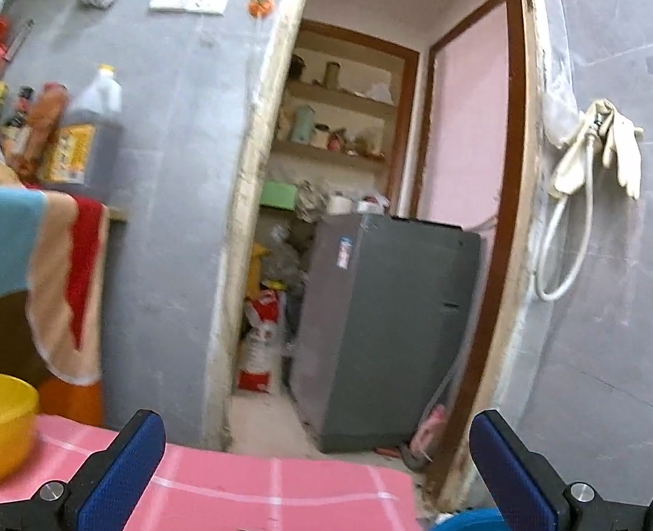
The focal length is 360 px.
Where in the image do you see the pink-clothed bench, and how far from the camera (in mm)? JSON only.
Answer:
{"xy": [312, 502], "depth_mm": 286}

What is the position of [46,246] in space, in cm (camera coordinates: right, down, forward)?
(-33.2, -3.4, 33.9)

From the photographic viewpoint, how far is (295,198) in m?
1.847

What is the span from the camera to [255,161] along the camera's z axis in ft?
2.271

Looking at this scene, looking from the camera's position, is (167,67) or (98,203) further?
(167,67)

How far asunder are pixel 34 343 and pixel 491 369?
1010 millimetres

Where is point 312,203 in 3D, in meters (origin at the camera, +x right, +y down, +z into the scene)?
(-0.073, -0.329, 1.894)

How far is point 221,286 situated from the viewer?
69.1 cm

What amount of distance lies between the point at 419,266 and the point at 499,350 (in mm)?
411

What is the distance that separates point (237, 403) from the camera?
57.19 inches

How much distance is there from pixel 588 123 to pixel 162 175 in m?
0.986

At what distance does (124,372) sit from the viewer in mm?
647

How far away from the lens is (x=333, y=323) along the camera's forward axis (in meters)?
1.231

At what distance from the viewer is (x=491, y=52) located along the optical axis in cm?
132.0

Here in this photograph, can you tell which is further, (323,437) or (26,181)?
(323,437)

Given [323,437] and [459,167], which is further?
[459,167]

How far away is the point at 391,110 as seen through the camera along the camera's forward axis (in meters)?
2.058

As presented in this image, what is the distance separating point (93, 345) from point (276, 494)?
0.386 meters
